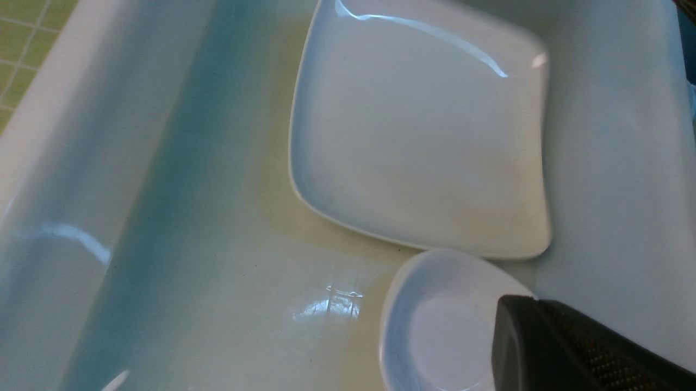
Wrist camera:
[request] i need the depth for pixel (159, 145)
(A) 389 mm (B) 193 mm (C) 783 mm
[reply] A
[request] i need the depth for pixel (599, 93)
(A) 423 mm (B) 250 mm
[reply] A
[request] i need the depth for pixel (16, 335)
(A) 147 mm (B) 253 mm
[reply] B
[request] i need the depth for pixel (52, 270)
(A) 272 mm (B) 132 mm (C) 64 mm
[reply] A
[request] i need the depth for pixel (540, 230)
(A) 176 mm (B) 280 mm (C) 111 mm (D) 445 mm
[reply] D
